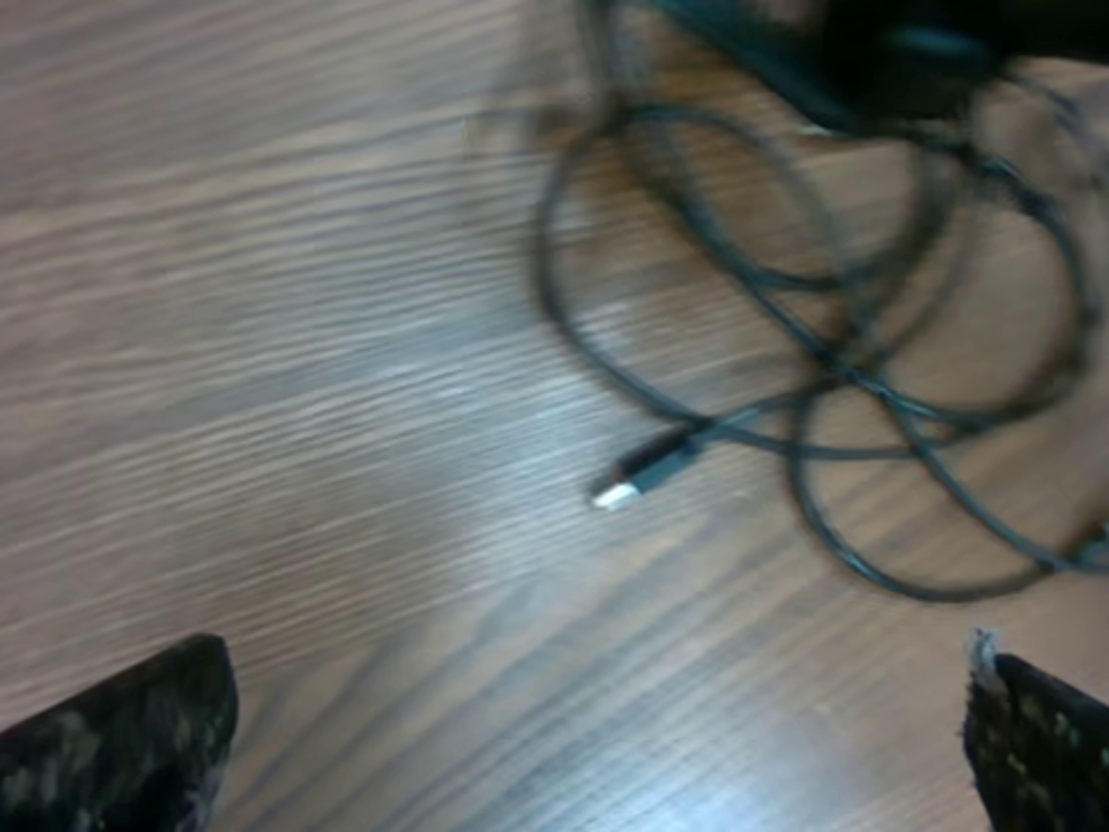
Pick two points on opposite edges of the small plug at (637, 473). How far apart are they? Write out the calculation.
Physical size ≈ 4.6 cm
Edge pixels: (589, 501), (702, 437)
Apparent size = √((702 - 589)² + (501 - 437)²) = 130 px
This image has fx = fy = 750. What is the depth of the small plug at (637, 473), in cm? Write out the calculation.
Depth = focal length × physical size / apparent size = 750 × 4.6 / 130 = 26.5 cm
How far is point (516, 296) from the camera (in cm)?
25.8
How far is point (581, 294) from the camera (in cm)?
26.4
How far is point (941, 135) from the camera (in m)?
0.30
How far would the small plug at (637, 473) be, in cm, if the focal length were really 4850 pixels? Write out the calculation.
Depth = focal length × physical size / apparent size = 4850 × 4.6 / 130 = 171.6 cm
